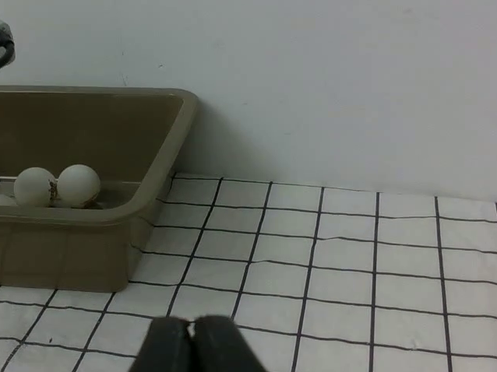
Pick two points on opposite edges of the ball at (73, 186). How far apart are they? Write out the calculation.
Real size ≈ 3.9 cm
Endpoints: (56, 186), (100, 186)
Apparent size = 100 − 56 = 44 px
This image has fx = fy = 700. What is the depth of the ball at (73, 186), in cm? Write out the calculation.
Depth = focal length × real size / apparent size = 700 × 3.9 / 44 = 62.0 cm
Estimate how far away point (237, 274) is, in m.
0.554
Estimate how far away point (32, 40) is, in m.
0.687
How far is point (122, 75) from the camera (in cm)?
67.3
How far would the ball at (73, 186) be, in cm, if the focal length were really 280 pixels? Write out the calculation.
Depth = focal length × real size / apparent size = 280 × 3.9 / 44 = 24.8 cm
